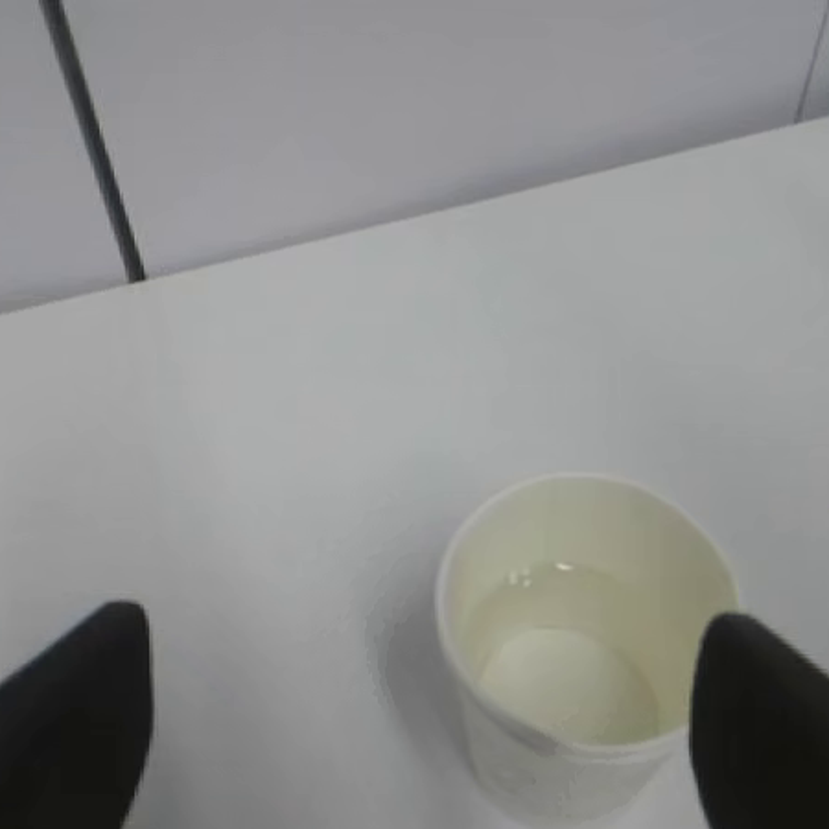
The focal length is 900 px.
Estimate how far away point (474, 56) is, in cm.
43.9
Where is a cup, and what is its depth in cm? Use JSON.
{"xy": [584, 645], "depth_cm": 29.0}
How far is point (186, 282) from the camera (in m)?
0.434
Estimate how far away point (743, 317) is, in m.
0.411
